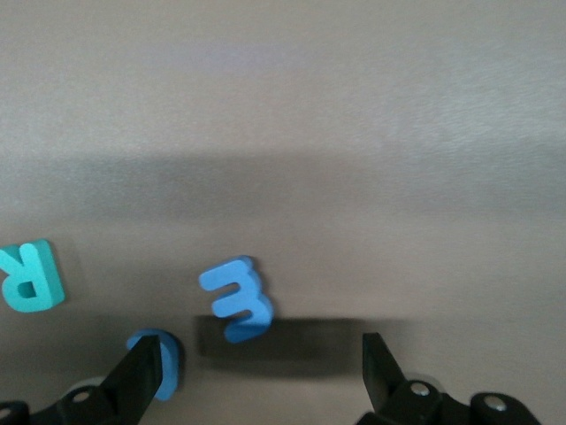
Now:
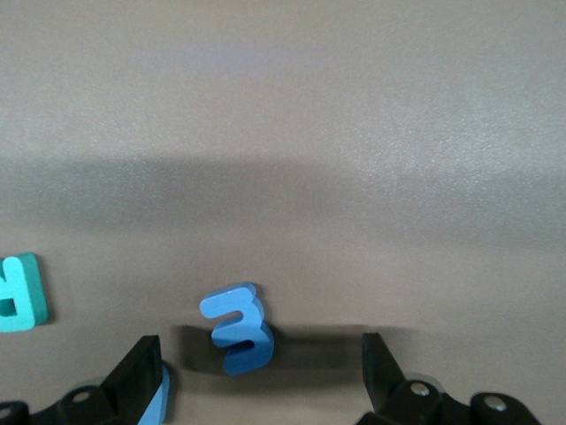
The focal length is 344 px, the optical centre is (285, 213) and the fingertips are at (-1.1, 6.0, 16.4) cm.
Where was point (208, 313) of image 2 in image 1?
[207, 286]
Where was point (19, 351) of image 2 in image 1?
[42, 330]
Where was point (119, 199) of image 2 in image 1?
[119, 184]
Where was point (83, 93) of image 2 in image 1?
[78, 85]
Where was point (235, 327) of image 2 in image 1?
[233, 298]
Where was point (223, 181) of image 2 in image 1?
[223, 172]
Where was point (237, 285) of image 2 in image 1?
[233, 258]
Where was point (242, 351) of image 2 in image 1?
[242, 321]
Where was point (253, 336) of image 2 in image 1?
[251, 306]
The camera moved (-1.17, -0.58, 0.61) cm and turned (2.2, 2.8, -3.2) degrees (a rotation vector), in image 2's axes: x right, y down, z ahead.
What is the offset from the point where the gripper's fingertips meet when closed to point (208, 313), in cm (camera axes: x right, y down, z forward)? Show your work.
Match in image 1: (207, 286)
Lens distortion: small
Without the rotation = (207, 286) rotated by (-2.2, -2.8, 3.2) degrees = (184, 296)
Parallax in x = 184 − 208 = -24 px
Pixels from centre = 184 − 285 = -101 px
Depth = (focal length × move right − pixels from centre × move ahead) ÷ parallax = (344 × (-1.17) − (-101) × 0.61) ÷ (-24) = (-402.48 − (-61.61)) ÷ (-24) = -340.87 ÷ (-24) = 14.2 cm
Right of the camera = (x − centre x) × depth ÷ focal length = (208 − 285) × 14.2 ÷ 344 = -3.2 cm
Down from the camera = (y − centre y) × depth ÷ focal length = (313 − 213) × 14.2 ÷ 344 = 4.1 cm
From the fingertips = (right, down, depth) − fingertips = (-3.2, 4.1, 14.2) − (-1.1, 6.0, 16.4) = (-2.1, -1.9, -2.2) cm
If I closed now, would that point be between the fingertips? no
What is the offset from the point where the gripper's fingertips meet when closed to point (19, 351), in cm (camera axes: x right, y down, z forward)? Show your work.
Match in image 1: (42, 330)
Lens distortion: small
Without the rotation = (42, 330) rotated by (-2.2, -2.8, 3.2) degrees = (5, 335)
Parallax in y = 335 − 351 = -16 px
Pixels from centre = 335 − 213 = 122 px
Depth = (focal length × move down − pixels from centre × move ahead) ÷ parallax = (344 × (-0.58) − 122 × 0.61) ÷ (-16) = (-199.52 − 74.42) ÷ (-16) = -273.94 ÷ (-16) = 17.1 cm
Right of the camera ≈ -13.4 cm
Down from the camera ≈ 7.0 cm
From the fingertips = (right, down, depth) − fingertips = (-13.4, 7.0, 17.1) − (-1.1, 6.0, 16.4) = (-12.3, 1.0, 0.7) cm
If I closed now, would that point be between the fingertips? no
